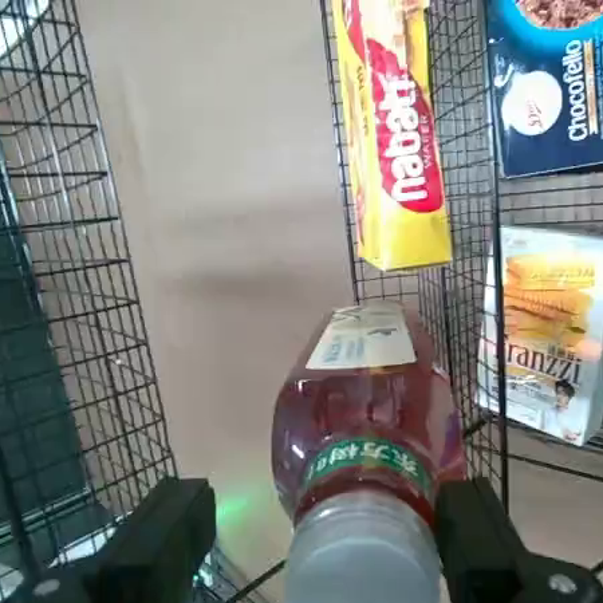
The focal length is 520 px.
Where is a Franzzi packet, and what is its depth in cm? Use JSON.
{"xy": [555, 335], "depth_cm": 38.8}
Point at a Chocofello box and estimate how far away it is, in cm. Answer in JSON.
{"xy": [588, 81], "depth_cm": 32.3}
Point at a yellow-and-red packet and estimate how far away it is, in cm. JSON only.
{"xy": [395, 134], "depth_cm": 24.0}
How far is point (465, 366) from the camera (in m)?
0.502
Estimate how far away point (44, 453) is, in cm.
153.0
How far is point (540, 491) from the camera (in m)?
0.487
